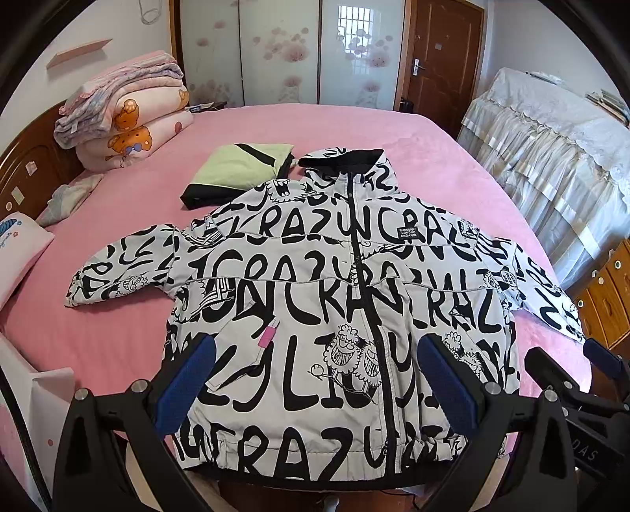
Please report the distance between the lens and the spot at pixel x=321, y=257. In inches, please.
Roughly 17.1 inches

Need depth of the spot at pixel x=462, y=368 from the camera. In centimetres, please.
Roughly 7.4 centimetres

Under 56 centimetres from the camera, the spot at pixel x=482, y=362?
Yes

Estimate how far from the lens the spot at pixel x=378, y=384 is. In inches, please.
Roughly 11.0 inches

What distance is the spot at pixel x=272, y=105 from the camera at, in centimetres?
Roughly 128.5 centimetres

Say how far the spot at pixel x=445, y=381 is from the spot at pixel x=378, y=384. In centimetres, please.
Roughly 23.2 centimetres

